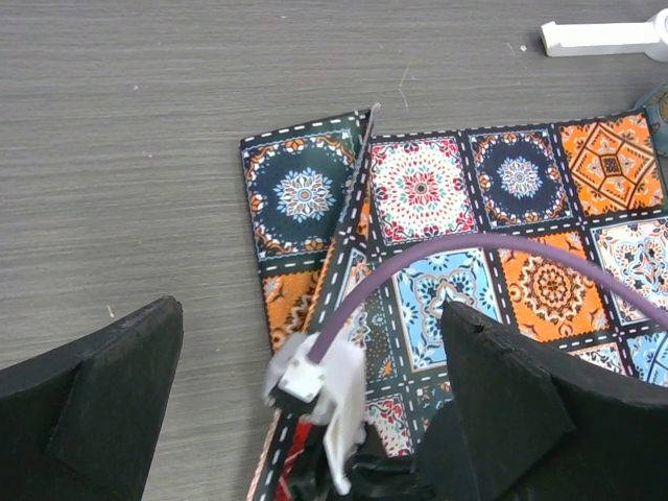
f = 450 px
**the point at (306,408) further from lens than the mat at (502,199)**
No

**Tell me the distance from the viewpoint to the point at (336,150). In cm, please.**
Around 44.4cm

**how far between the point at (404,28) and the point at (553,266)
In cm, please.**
Around 30.3cm

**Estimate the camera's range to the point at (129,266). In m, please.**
Around 0.377m

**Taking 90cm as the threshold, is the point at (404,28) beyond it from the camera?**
No

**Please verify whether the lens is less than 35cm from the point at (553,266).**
No

